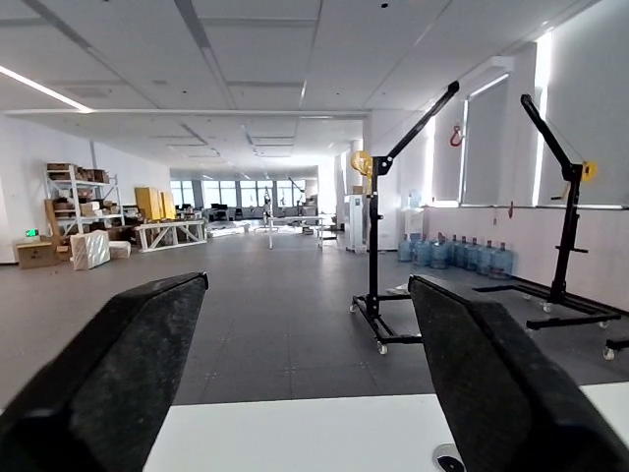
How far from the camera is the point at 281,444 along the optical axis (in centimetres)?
39.3

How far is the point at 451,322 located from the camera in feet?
0.243

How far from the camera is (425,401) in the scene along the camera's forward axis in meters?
0.468

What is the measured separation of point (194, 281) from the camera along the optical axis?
0.286 feet

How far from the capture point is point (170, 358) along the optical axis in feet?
0.247

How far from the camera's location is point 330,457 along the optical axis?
372mm

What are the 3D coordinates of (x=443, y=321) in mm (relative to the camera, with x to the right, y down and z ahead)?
(33, 17, 77)

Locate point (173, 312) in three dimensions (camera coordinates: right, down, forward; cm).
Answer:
(-3.6, 1.4, 7.7)

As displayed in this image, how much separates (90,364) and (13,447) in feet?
0.048

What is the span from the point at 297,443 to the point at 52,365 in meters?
0.409

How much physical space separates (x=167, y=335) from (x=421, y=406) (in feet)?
1.571

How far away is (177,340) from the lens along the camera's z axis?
0.258 ft

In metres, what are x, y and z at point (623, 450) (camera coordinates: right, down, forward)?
(0.045, 0.028, 0.041)

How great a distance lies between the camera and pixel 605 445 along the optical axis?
42 millimetres

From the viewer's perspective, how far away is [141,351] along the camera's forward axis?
2.55 inches

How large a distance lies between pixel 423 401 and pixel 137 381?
0.498 meters
